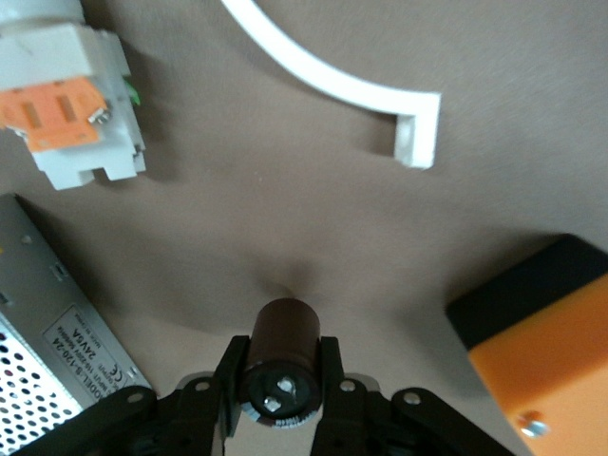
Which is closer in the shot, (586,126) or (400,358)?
(586,126)

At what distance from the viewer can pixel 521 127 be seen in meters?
0.149

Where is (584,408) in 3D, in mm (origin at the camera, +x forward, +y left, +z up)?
(123, -93, -59)

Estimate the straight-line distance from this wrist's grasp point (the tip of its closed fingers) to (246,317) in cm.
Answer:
3.4

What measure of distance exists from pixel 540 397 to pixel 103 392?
0.177 m

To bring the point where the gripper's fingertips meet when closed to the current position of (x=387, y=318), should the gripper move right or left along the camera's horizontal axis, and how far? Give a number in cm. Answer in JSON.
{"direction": "right", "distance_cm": 5.1}

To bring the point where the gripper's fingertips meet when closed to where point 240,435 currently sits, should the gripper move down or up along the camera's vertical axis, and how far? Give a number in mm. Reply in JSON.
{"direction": "down", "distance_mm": 57}

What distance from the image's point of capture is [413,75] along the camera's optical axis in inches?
5.55

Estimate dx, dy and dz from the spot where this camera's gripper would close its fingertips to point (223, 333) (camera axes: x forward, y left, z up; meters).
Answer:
(0.022, 0.032, 0.011)

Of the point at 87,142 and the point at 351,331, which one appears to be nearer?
the point at 87,142

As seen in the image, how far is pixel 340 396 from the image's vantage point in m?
0.113

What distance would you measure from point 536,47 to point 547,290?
0.096 m

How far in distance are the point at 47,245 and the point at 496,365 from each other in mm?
195

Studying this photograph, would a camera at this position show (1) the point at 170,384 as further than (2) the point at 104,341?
Yes

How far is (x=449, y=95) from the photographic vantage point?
0.144m

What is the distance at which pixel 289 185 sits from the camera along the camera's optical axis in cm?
15.8

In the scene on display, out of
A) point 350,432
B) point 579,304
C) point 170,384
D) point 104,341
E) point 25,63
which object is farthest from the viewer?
point 170,384

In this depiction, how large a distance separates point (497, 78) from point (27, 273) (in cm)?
20.3

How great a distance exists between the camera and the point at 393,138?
5.91 inches

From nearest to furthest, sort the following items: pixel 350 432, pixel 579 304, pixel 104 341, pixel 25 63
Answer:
pixel 350 432
pixel 25 63
pixel 579 304
pixel 104 341

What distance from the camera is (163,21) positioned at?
132 mm

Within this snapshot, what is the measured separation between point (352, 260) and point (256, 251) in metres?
0.045

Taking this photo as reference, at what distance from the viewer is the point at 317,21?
0.133 metres

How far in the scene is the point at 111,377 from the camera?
0.567 feet

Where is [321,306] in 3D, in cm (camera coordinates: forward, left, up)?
(18.2, -0.7, -3.7)

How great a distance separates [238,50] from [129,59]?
0.135 feet

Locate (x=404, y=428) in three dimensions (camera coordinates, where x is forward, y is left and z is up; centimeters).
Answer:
(10.4, -2.8, -5.6)
